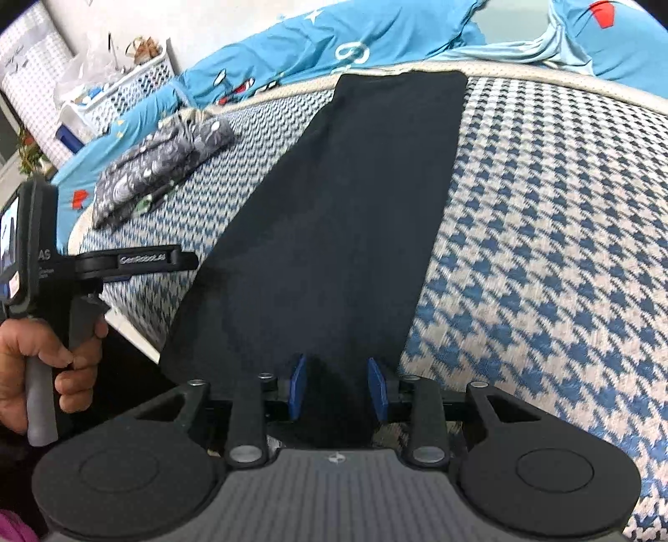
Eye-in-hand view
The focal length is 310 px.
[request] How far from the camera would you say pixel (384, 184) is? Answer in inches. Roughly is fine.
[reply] roughly 10 in
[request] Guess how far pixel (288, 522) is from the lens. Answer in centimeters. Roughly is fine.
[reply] roughly 4 cm
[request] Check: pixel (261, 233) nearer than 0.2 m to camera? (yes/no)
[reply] no
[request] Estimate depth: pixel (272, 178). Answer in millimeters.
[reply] roughly 307 mm
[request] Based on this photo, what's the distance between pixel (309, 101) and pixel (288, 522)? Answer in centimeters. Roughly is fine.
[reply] roughly 60 cm
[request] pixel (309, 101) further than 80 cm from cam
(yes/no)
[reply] no
